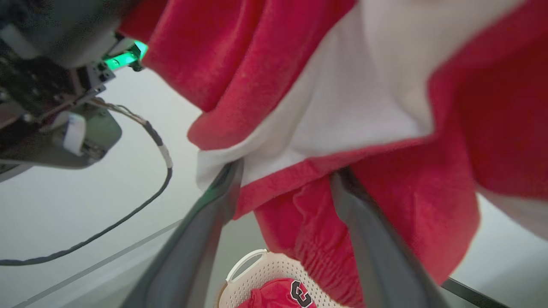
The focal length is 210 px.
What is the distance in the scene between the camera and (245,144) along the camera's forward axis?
8.6 centimetres

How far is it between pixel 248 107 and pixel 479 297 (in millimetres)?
769

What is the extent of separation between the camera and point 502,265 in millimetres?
441

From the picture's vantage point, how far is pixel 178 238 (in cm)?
6.5

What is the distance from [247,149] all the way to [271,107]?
0.071 feet

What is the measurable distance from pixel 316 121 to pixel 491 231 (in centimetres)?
61.5

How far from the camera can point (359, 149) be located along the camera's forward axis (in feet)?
0.238

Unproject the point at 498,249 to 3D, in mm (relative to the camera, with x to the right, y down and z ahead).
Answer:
(495, 216, 438)

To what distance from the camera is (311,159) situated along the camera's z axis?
0.274 ft

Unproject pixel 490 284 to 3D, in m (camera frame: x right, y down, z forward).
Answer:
(0.512, 0.316, 0.467)

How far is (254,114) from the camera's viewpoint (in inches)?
3.08

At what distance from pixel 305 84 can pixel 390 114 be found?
0.096ft

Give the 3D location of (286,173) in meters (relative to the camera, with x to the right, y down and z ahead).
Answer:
(0.005, 0.009, 0.090)

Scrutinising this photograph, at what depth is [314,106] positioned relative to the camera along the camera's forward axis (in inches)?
3.00

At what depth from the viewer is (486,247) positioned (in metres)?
0.455

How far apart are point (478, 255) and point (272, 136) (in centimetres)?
66.3

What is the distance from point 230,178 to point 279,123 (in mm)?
31

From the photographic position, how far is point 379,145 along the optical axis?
0.070 metres
